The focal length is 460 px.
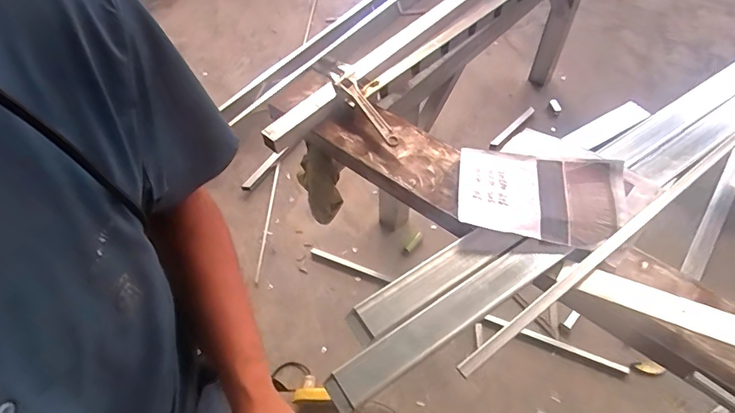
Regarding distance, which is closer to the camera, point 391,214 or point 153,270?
point 153,270

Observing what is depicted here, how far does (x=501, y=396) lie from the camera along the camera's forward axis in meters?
1.331

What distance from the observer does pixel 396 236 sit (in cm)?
168.8

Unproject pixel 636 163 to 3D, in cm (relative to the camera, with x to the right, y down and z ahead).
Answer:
(52.3, -8.4, 89.5)

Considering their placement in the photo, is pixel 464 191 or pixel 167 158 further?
pixel 464 191

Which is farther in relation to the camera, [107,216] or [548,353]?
[548,353]

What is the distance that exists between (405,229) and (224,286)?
1263 mm

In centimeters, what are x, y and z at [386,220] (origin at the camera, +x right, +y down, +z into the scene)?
(7.2, 5.2, 172.5)

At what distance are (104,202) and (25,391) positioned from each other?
0.105 m

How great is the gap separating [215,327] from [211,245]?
0.274 feet

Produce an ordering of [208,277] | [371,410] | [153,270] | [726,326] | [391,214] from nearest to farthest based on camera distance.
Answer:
1. [153,270]
2. [208,277]
3. [726,326]
4. [371,410]
5. [391,214]

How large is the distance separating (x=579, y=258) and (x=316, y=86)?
694 mm

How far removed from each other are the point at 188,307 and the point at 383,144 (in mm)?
599

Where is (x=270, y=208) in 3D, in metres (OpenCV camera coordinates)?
(-0.387, 0.009, 1.828)

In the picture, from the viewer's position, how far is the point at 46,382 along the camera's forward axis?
250 millimetres

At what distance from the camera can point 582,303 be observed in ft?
2.520

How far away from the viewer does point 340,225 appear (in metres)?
1.726

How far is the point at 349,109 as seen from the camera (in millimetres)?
1009

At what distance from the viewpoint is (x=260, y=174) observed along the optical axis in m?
1.910

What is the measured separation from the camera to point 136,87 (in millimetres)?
291

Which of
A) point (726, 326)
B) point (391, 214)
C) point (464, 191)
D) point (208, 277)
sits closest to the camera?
point (208, 277)

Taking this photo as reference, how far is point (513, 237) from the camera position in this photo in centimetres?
77.8

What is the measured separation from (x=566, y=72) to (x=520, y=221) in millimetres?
1837
